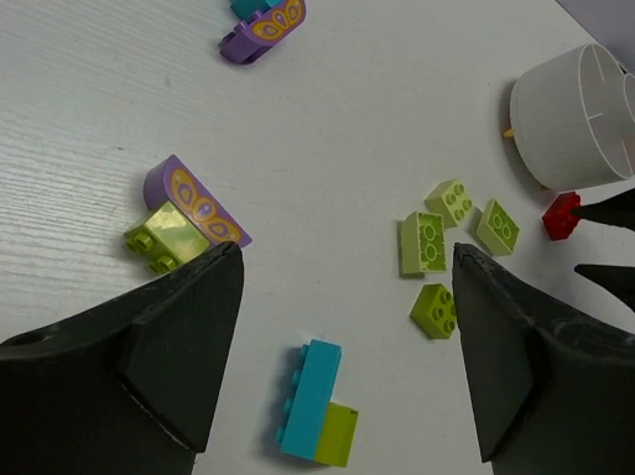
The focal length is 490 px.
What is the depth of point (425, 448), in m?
0.370
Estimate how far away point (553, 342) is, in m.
0.073
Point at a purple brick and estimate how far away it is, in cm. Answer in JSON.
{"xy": [170, 181], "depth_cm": 24.9}
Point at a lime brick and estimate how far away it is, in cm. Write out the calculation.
Position in the image: (431, 312)
Edges: (426, 334), (447, 289)
Size in the image = sqrt((447 - 426)^2 + (334 - 289)^2) = 50 px
Actual size: about 4.0 cm
Distance from the camera = focal length * actual size / size in the image = 490 * 4.0 / 50 = 39.2 cm
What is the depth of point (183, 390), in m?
0.102
